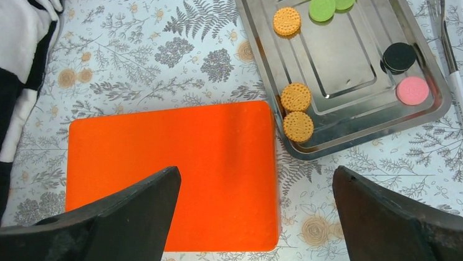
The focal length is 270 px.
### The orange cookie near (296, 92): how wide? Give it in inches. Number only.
1.8

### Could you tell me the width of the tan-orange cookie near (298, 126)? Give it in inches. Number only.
1.8

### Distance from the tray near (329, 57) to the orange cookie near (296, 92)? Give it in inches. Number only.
3.3

